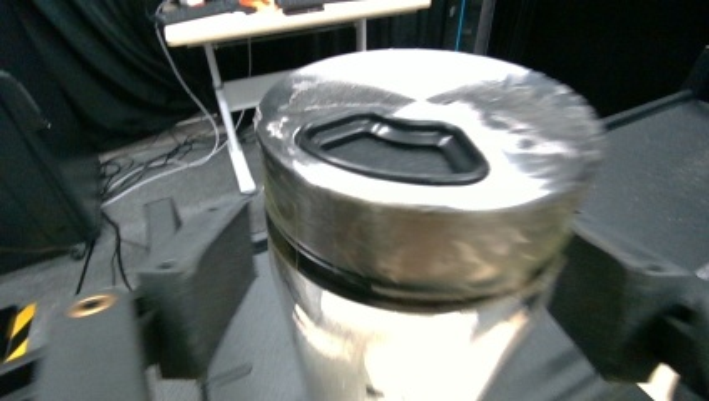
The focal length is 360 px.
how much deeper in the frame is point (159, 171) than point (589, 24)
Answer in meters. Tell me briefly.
In this image, point (159, 171) is behind point (589, 24) by roughly 0.54 m.
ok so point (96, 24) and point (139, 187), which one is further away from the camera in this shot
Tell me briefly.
When point (96, 24) and point (139, 187) are compared by camera distance, the farther is point (139, 187).
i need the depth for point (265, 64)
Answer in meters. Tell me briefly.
Seen from the camera, point (265, 64) lies at a depth of 1.75 m.
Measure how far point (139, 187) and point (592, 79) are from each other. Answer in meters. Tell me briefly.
The Euclidean distance from point (139, 187) to point (592, 79) measures 1.91 m.
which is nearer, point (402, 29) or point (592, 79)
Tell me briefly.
Weighing point (402, 29) against point (592, 79) for camera distance, the nearer is point (592, 79).
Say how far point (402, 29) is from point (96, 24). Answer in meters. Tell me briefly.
A string stretched from point (402, 29) to point (96, 24) would measure 1.38 m.
